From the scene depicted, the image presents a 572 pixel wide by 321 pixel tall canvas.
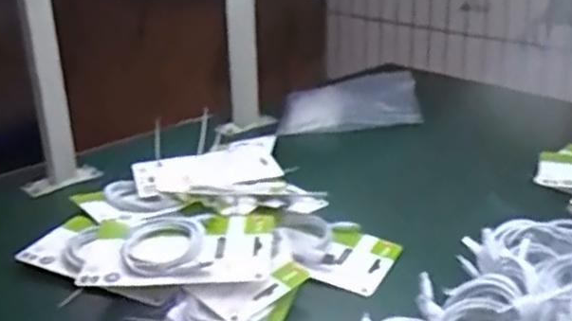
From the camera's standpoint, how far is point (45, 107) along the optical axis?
870mm

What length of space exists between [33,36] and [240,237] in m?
0.332

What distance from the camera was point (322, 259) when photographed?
2.268 feet

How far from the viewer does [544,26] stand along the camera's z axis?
167.4 cm

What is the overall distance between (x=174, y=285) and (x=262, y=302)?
0.085 meters

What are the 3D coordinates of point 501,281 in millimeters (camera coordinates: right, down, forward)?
(185, 104, 586)

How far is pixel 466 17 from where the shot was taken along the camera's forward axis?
1.775 metres

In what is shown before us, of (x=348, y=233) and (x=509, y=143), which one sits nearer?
(x=348, y=233)

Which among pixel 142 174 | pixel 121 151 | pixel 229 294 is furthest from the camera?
pixel 121 151

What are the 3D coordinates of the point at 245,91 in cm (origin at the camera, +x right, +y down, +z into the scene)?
(-6.3, -10.7, 105.2)

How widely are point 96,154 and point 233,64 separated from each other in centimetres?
24.6

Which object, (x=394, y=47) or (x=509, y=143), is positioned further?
(x=394, y=47)

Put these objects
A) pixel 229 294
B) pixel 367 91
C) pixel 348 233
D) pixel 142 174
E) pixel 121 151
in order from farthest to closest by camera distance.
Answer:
pixel 367 91 > pixel 121 151 > pixel 142 174 > pixel 348 233 > pixel 229 294

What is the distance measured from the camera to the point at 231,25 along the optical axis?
3.248 ft

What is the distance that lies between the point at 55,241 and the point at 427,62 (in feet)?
4.476

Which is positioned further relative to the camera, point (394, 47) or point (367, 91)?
point (394, 47)

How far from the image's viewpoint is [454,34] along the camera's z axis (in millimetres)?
1825

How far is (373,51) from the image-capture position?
1965 millimetres

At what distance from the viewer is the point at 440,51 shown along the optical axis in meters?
1.870

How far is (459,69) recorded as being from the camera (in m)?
1.866

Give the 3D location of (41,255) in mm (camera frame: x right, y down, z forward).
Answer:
(-260, 101, 729)

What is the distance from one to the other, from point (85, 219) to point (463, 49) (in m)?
1.326

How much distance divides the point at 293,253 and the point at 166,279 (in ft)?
0.474
